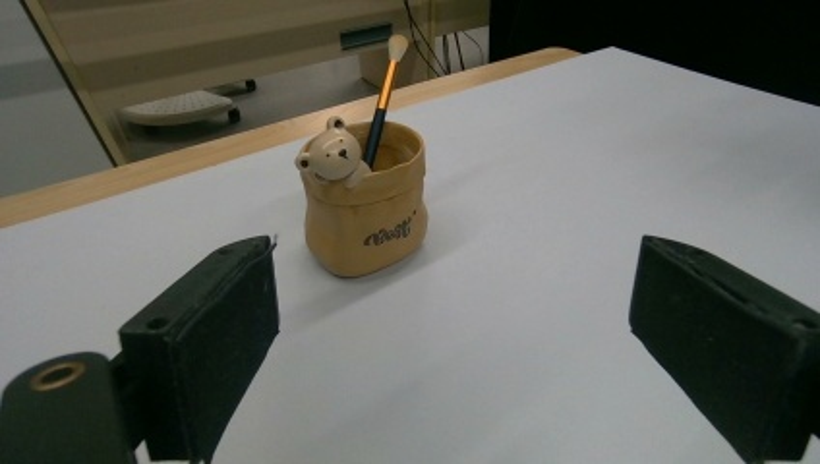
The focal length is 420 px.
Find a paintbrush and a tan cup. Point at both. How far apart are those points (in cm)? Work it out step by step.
Paintbrush: pixel (397, 43), depth ≈ 28.3 cm
Tan cup: pixel (366, 219), depth ≈ 25.2 cm
Difference across the image ≈ 12.1 cm
Depth difference = 28.3 - 25.2 = 3.1 cm
Total distance = √(difference across the image² + depth difference²) = √(12.1² + 3.1²) = 12.5 cm
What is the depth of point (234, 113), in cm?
183.8
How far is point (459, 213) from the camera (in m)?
0.334
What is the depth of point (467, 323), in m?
0.252
